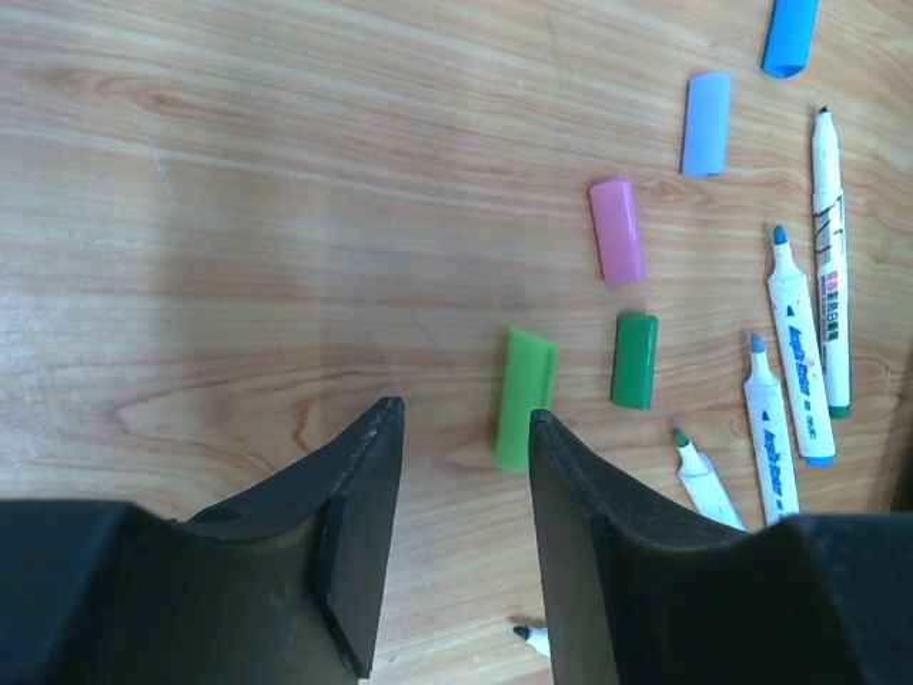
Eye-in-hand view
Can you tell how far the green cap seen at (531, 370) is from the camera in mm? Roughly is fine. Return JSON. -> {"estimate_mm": 161}
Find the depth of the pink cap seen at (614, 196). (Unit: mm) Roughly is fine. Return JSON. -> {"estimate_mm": 163}
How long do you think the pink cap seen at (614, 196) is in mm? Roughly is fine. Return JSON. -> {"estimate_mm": 30}
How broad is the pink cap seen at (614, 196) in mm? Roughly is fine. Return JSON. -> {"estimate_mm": 12}
